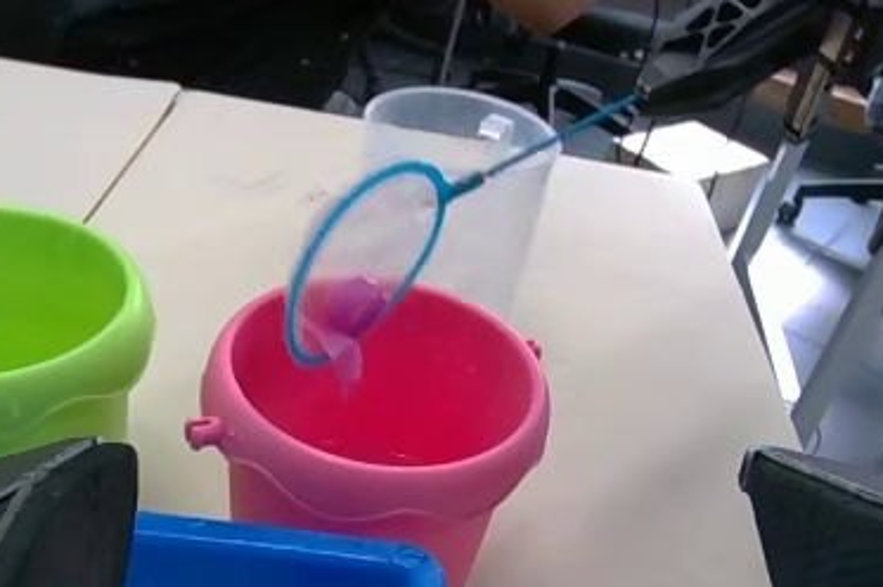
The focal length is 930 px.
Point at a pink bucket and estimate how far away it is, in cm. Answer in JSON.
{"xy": [415, 439], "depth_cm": 36.8}
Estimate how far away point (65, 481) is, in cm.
7.7
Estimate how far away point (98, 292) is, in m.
0.349
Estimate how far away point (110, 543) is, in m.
0.088
